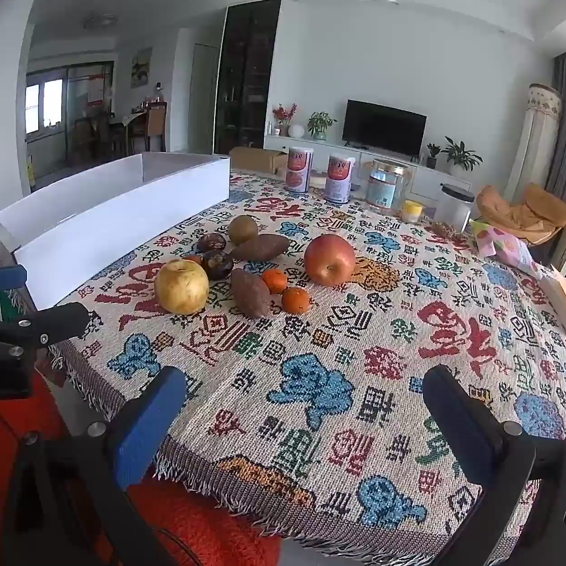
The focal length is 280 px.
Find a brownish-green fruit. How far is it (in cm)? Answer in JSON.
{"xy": [243, 227], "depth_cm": 42.0}
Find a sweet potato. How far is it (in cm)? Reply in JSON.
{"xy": [261, 248], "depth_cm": 39.2}
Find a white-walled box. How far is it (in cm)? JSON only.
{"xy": [76, 225], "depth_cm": 27.5}
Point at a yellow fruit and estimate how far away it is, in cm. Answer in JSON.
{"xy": [182, 283], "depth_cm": 27.1}
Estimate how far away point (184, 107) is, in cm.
369.9
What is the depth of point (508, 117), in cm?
193.6
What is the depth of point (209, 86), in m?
3.853
